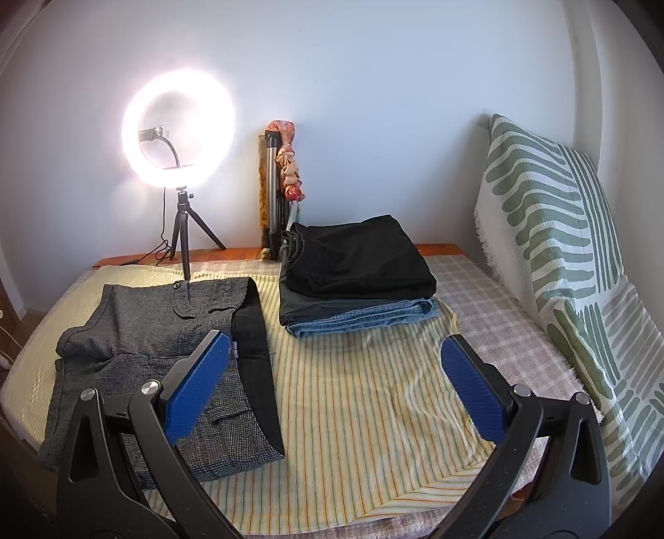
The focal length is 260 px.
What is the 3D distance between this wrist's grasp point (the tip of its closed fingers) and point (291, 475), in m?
0.203

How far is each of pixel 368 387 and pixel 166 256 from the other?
61.3 centimetres

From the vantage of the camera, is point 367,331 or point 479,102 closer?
point 367,331

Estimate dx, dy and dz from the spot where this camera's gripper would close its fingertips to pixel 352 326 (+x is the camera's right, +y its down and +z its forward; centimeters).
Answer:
(3.0, 6.1, 25.5)

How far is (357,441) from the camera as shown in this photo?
0.769 feet

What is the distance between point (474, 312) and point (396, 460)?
0.328m

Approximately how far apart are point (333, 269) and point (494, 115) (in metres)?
0.608

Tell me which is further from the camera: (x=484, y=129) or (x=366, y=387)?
(x=484, y=129)

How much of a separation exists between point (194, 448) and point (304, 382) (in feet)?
0.549

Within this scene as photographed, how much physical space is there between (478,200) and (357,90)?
0.419m

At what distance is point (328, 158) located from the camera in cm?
56.9

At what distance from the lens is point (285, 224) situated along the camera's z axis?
568 mm

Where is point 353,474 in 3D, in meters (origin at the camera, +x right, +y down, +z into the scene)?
(0.022, 0.220, 0.197)

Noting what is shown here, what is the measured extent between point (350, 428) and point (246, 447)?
119 millimetres

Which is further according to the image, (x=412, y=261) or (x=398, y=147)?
(x=398, y=147)

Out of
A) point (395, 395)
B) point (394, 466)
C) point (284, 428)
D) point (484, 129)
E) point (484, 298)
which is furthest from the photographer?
point (484, 129)

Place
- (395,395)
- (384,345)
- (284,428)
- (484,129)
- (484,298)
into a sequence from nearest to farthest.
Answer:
(284,428) → (395,395) → (384,345) → (484,298) → (484,129)

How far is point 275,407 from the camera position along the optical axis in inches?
10.56

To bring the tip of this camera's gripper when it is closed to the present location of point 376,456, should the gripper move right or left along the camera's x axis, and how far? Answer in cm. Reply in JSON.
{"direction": "right", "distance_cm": 4.7}

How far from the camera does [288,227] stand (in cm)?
56.6

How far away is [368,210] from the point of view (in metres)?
0.649

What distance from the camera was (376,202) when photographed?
639mm

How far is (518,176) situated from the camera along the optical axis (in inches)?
18.37

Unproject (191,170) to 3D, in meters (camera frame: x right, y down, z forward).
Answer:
(-0.307, -0.203, 0.470)

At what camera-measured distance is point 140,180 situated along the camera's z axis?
52.3cm

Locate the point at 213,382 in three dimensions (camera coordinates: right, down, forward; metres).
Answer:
(-0.048, 0.049, 0.088)

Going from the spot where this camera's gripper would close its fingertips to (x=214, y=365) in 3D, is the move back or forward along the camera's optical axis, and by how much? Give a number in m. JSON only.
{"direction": "back", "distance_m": 0.039}
